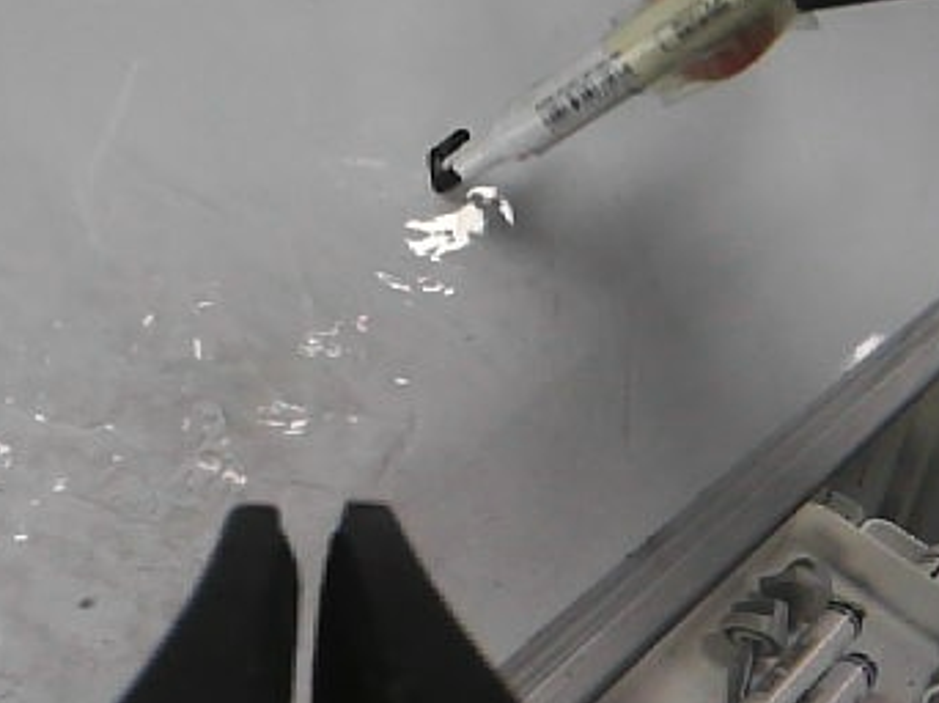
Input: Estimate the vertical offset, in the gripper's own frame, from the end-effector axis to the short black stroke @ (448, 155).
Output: Down 3.5cm
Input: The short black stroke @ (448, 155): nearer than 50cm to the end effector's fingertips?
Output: Yes
